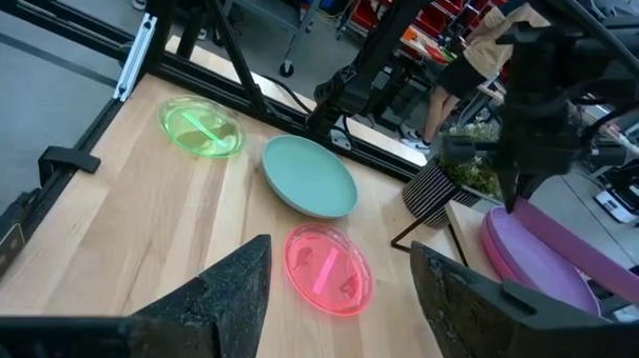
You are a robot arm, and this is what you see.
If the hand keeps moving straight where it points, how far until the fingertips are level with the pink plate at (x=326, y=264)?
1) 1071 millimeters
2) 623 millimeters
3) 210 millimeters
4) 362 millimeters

4)

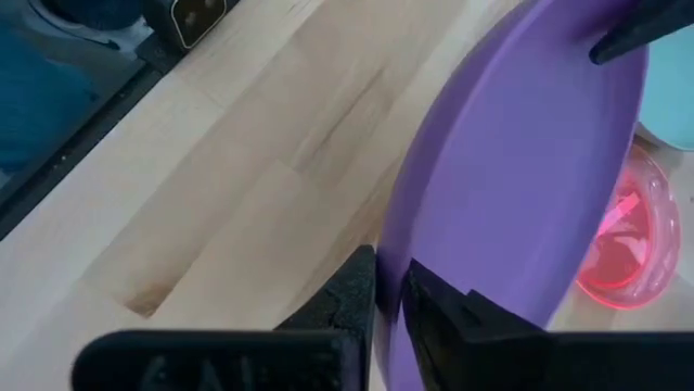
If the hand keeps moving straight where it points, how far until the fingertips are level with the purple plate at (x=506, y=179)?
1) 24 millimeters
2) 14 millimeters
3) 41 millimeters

3)

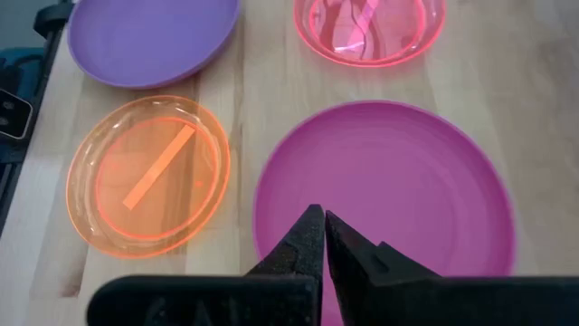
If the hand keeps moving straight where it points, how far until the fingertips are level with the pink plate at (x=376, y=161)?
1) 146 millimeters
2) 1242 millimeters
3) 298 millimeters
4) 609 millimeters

1)

